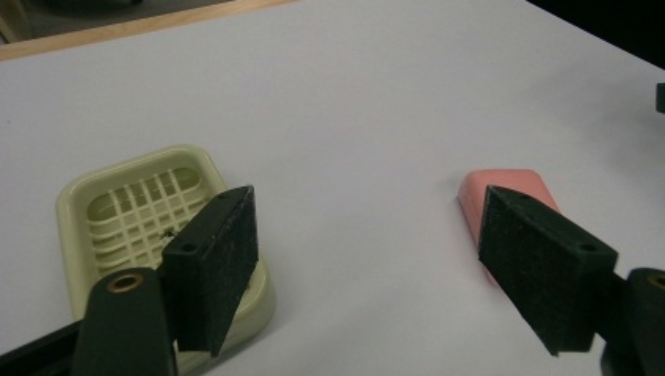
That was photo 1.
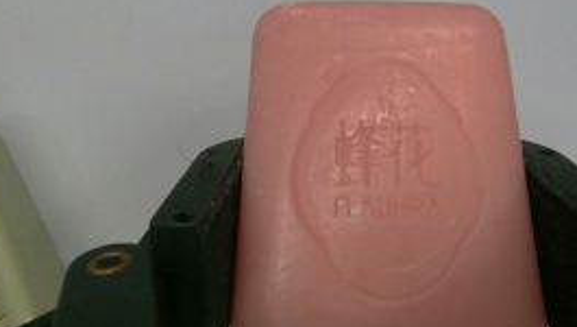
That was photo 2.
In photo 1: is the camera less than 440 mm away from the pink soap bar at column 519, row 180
Yes.
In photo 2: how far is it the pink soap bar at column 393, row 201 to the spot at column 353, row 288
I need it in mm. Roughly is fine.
14
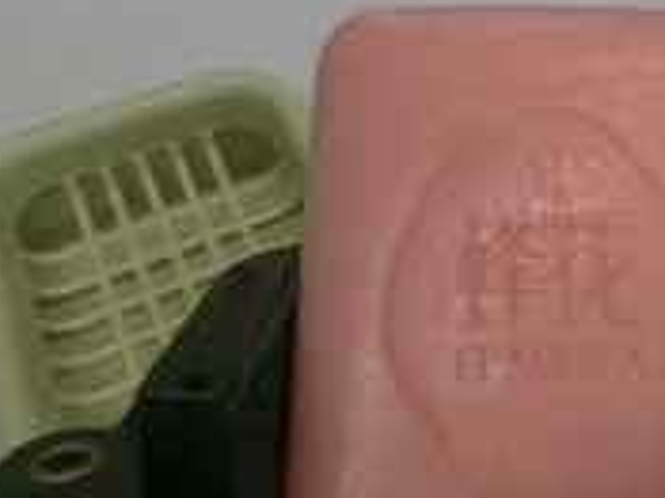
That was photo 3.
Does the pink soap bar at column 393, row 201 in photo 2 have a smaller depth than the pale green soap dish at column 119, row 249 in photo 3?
Yes.
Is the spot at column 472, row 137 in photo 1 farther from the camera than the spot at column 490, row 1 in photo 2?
Yes.
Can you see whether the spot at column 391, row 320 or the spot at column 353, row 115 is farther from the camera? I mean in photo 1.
spot at column 353, row 115
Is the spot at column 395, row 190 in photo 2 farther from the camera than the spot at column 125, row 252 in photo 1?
No.
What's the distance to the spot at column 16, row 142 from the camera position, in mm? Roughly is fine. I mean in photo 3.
203
